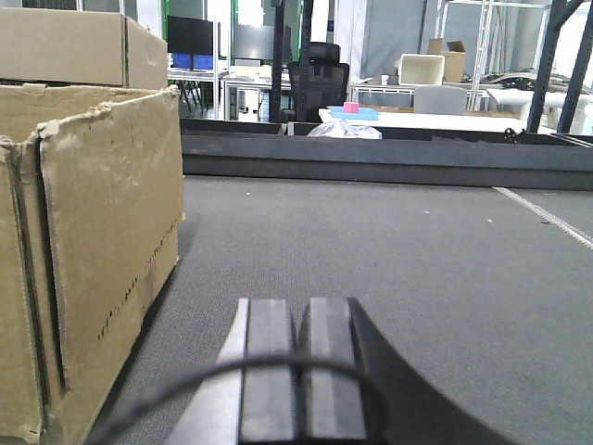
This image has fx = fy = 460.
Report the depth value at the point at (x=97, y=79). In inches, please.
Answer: 33.8 in
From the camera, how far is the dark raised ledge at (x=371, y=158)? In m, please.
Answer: 0.883 m
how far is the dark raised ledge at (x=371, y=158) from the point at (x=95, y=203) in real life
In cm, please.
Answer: 67.1 cm
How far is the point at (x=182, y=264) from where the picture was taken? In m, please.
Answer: 0.524 m
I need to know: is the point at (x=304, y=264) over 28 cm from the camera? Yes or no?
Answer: yes
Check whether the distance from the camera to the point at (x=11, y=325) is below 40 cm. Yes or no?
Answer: yes
